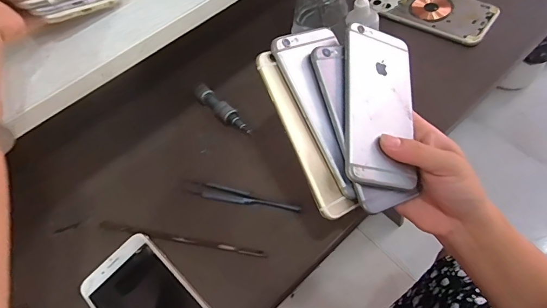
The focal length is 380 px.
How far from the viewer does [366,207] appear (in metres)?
0.276

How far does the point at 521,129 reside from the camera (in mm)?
1247

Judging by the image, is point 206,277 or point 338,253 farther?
point 338,253

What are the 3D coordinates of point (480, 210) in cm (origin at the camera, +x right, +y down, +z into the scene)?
(16.2, 4.5, 28.3)

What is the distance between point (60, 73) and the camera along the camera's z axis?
30.8 cm

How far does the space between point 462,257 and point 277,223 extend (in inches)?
6.40

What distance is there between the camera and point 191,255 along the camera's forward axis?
1.153 feet

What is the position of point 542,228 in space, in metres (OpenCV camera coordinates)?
(0.834, 0.234, 1.103)

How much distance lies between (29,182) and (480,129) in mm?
1279

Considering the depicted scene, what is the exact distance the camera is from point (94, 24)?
1.112ft

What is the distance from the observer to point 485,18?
1.356 feet

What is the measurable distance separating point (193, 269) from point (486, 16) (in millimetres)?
421

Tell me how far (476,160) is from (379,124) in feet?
3.793

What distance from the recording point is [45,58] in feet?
1.053

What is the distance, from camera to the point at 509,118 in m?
1.251

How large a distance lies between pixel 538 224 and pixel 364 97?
114.6 centimetres

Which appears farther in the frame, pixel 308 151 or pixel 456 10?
pixel 456 10

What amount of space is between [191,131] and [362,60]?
21.2 cm

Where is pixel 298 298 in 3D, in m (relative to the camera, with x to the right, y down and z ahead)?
(0.075, 0.402, 1.088)

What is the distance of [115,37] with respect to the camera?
321 mm

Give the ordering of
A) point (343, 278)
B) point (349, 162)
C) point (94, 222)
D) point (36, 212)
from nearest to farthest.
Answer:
point (349, 162) < point (94, 222) < point (36, 212) < point (343, 278)

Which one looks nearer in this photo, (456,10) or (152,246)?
(152,246)

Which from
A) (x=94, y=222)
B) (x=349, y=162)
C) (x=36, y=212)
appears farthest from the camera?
(x=36, y=212)
